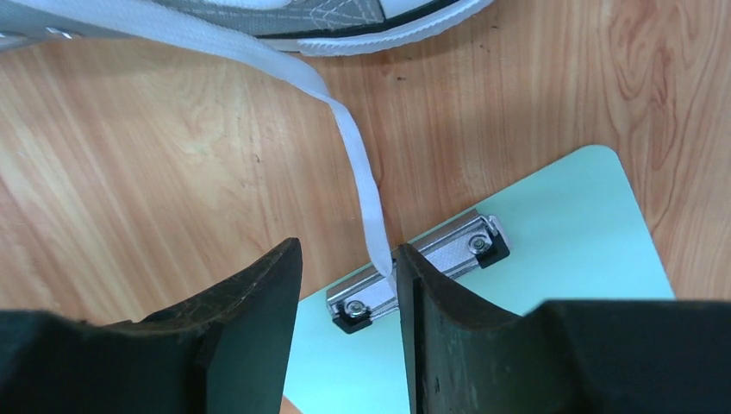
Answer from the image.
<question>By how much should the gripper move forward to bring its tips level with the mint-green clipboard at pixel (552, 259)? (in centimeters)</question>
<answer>About 1.7 centimeters.</answer>
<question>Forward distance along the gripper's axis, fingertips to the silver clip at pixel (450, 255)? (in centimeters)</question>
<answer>About 1.6 centimeters.</answer>
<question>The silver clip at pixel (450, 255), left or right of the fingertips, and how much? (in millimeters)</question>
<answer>49 millimeters right.</answer>
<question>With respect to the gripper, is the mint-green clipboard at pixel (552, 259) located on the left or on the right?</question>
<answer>Right.</answer>
